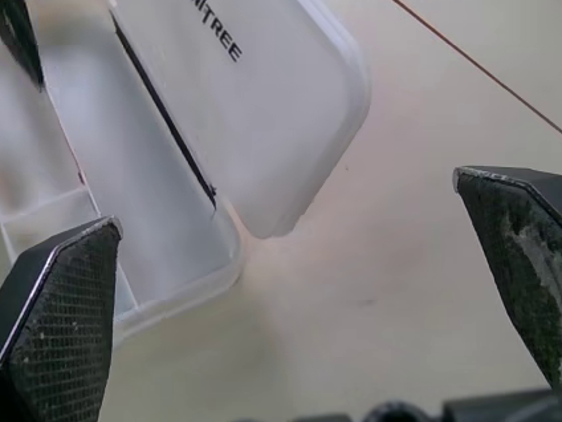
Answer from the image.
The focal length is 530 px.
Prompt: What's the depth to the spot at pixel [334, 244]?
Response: approx. 23 cm

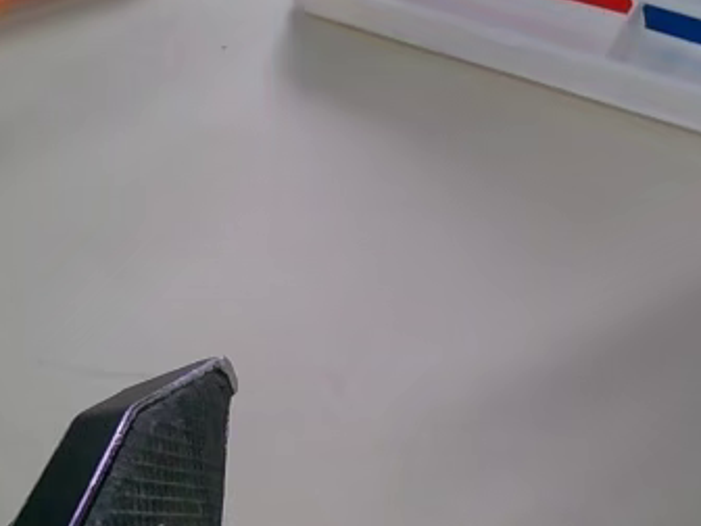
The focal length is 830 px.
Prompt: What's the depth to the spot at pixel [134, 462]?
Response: approx. 8 cm

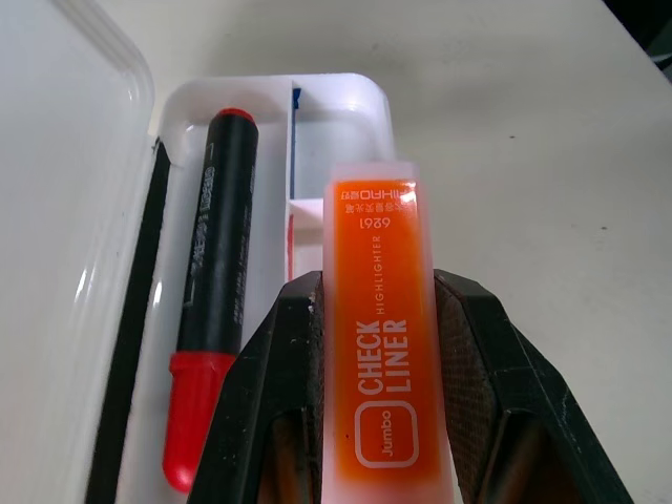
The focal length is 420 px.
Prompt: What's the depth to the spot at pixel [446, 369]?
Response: approx. 8 cm

